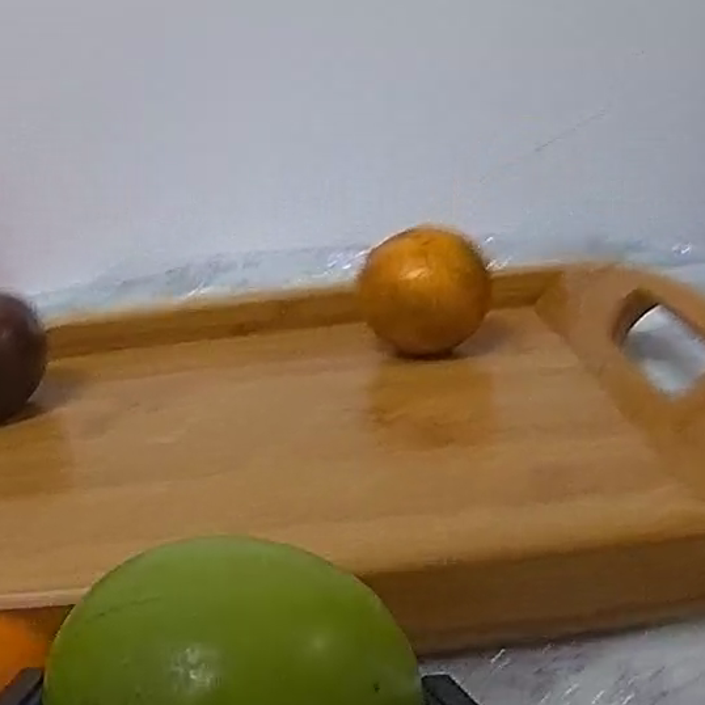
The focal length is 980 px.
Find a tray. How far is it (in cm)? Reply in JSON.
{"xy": [514, 490], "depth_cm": 26.1}
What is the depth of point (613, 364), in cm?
32.2
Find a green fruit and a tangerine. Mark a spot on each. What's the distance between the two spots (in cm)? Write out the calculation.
Green fruit: at (231, 692), depth ≈ 11.0 cm
Tangerine: at (427, 278), depth ≈ 35.1 cm
Gap in the image plane ≈ 11.6 cm
Depth gap = 35.1 - 11.0 = 24.1 cm
Total distance = √(gap in the image plane² + depth gap²) = √(11.6² + 24.1²) = 26.7 cm
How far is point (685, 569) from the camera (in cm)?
19.6
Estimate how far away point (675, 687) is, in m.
0.187
